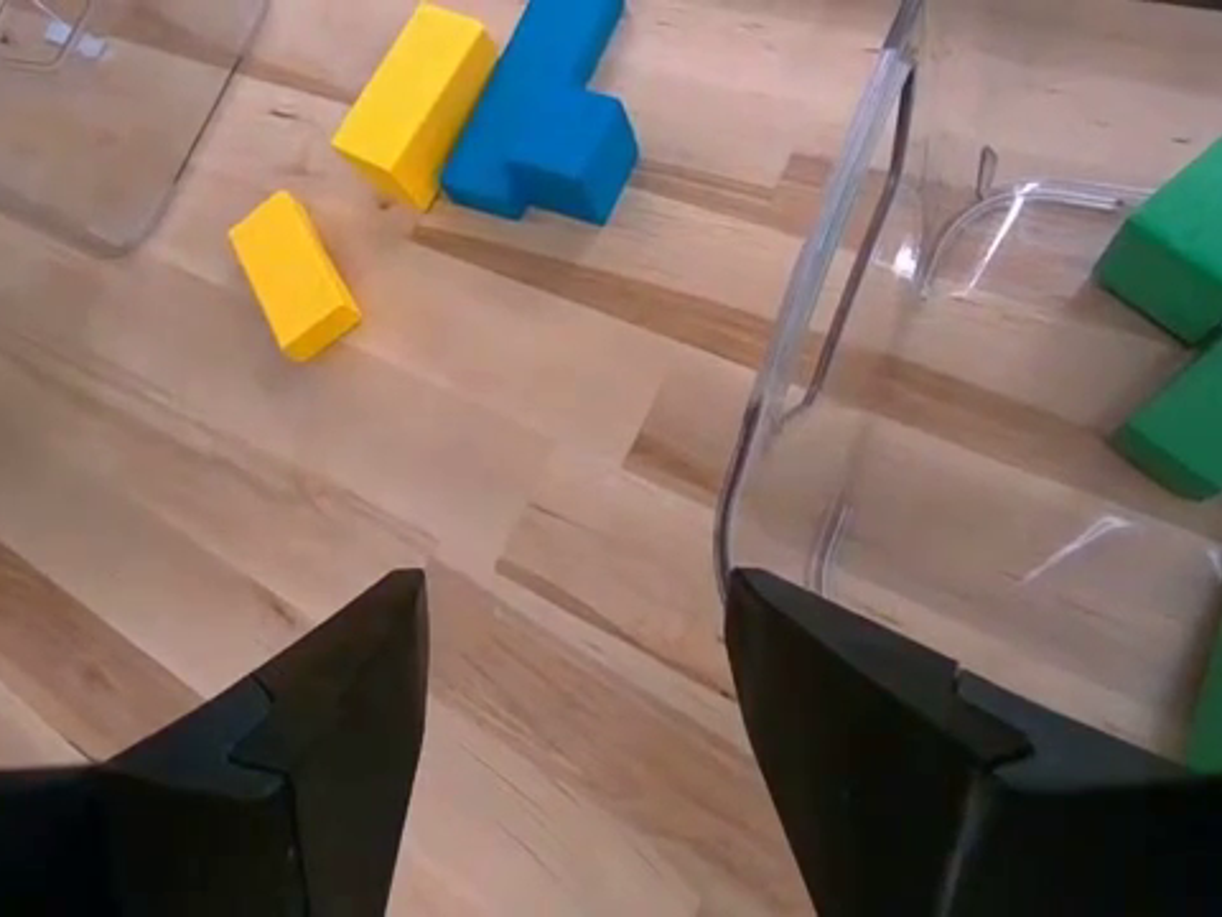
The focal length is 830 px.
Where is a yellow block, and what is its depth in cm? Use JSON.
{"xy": [406, 118], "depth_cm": 28.1}
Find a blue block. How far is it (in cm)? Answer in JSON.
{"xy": [512, 169], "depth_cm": 26.9}
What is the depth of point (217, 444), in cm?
31.3
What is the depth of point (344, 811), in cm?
7.1
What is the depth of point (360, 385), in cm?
29.7
